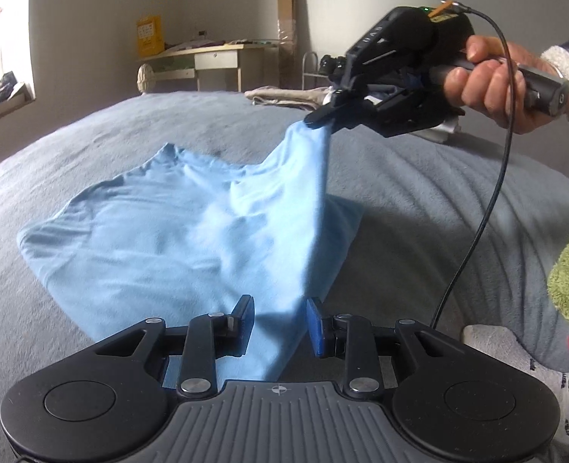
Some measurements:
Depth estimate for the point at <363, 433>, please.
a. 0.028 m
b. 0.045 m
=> b
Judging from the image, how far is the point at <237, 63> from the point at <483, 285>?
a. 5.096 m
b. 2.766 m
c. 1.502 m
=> c
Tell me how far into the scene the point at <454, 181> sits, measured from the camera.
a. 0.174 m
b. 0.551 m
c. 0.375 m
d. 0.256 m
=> c
